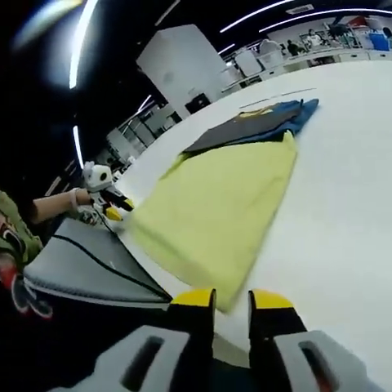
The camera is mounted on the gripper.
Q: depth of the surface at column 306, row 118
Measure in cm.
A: The depth is 22.8 centimeters.
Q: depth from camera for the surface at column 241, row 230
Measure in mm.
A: I'd say 159 millimeters.
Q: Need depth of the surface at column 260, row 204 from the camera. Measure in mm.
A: The depth is 166 millimeters.
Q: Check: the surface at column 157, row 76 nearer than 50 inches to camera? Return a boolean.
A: false
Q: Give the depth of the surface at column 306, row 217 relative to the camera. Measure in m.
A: Close to 0.119 meters.
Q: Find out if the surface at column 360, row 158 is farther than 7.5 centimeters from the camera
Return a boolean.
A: true
